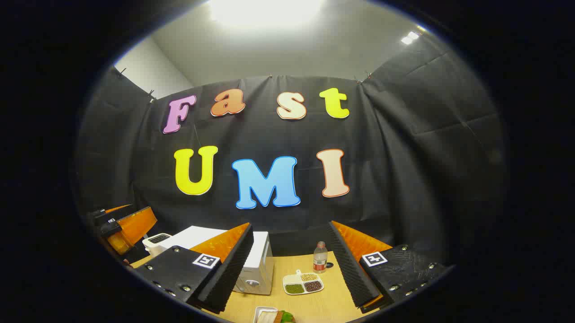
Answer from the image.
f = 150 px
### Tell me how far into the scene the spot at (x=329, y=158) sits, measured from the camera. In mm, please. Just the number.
803

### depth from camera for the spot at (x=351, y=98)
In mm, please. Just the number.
878

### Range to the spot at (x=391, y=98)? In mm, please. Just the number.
643

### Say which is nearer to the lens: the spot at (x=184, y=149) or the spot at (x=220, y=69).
spot at (x=184, y=149)

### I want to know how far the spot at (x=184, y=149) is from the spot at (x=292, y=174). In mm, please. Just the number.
683

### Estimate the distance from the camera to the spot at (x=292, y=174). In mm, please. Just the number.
777

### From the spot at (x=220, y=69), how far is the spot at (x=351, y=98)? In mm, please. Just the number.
1915

